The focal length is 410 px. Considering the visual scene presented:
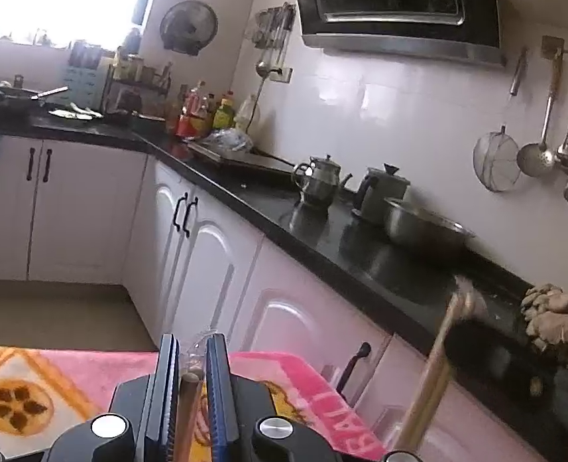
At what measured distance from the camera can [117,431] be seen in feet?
0.217

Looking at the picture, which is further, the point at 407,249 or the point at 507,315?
the point at 407,249

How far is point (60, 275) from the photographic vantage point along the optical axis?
1.467 metres

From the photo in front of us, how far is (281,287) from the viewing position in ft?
2.745

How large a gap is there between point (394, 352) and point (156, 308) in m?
0.980

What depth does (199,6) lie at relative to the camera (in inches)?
73.19

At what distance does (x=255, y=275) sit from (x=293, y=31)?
1335 mm

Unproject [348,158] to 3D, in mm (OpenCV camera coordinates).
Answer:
(239, -261, 1464)

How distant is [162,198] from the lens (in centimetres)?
136.4

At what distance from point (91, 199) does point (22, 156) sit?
32.0 cm

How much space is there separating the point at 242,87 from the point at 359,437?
185.6cm

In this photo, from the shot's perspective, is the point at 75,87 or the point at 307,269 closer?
the point at 307,269

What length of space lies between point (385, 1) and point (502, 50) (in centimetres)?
42.5

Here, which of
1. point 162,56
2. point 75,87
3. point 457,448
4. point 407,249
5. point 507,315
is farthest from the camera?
point 162,56

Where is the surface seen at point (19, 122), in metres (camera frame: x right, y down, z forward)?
(-0.910, -0.404, 1.190)

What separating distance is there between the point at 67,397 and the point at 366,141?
1.241m

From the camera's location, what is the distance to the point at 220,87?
209.0 centimetres

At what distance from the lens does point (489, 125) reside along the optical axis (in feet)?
3.359

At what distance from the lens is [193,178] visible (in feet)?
3.770

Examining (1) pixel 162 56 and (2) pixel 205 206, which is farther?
(1) pixel 162 56

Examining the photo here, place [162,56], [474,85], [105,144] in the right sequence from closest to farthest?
[474,85] < [105,144] < [162,56]

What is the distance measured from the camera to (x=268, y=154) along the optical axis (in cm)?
183.7

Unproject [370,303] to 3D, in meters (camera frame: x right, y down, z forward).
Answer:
(0.141, 0.112, 0.635)
